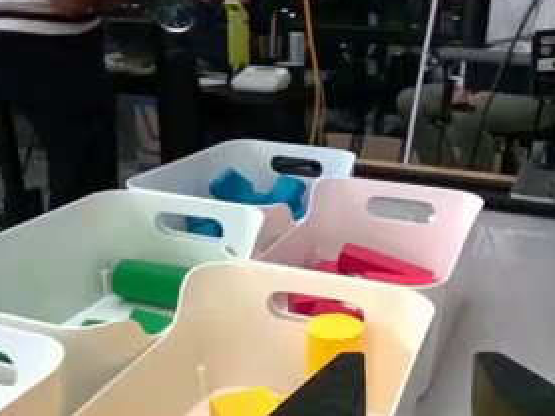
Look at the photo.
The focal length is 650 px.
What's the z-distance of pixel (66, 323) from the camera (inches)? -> Approximately 18.4 in
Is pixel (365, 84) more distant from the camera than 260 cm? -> Yes
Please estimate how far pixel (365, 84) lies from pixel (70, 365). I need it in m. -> Approximately 3.177 m
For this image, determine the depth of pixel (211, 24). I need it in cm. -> Approximately 230.8 cm
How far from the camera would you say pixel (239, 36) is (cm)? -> Approximately 241.7 cm
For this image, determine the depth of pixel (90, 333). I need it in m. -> Approximately 0.301 m
